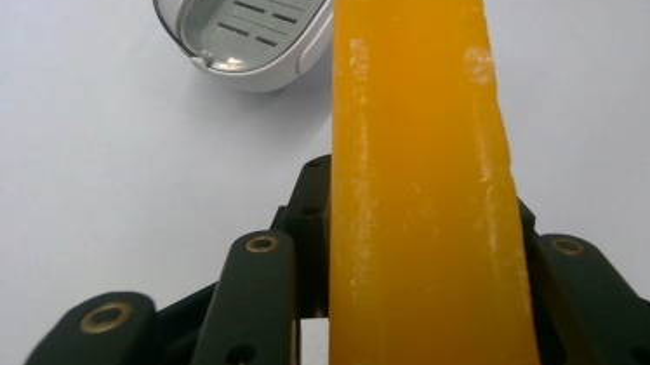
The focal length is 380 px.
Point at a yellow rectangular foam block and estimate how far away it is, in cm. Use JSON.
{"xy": [433, 345], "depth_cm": 6.6}
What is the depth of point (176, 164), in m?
0.233
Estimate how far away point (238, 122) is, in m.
0.237
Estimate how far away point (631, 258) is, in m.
0.216
